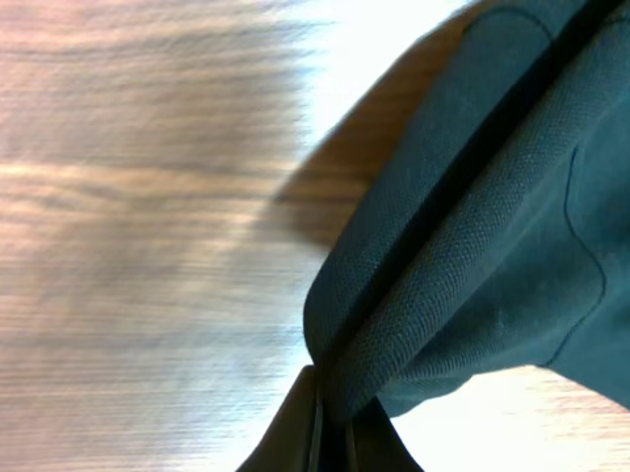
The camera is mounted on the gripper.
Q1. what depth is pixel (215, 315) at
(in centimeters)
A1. Roughly 18.5 cm.

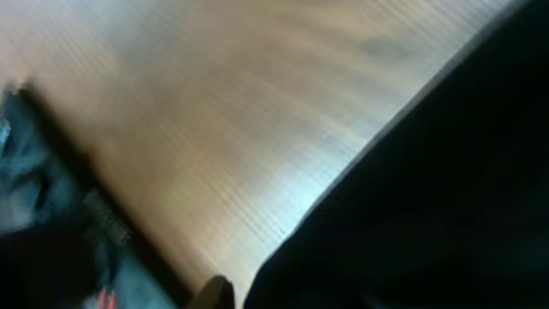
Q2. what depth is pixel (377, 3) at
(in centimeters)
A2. Roughly 18.5 cm.

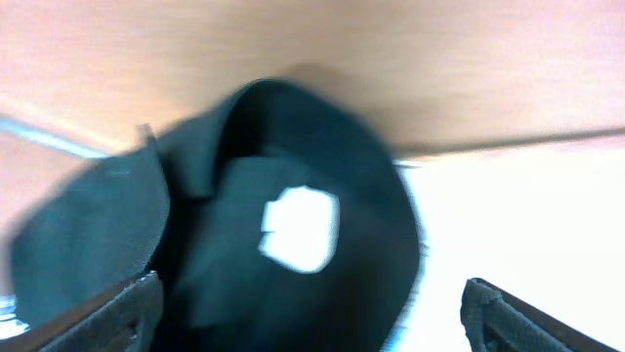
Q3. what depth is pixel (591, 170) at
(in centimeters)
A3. Roughly 29.1 cm.

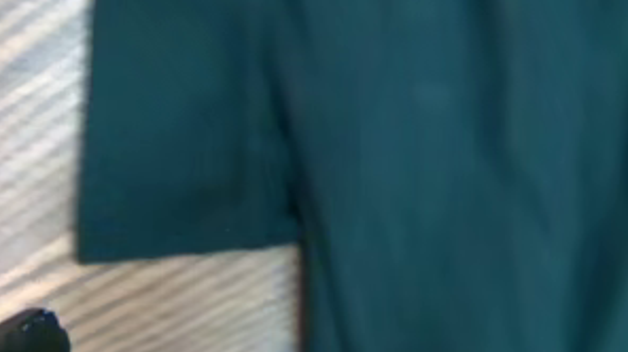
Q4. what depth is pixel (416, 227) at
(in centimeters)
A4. Roughly 25.5 cm.

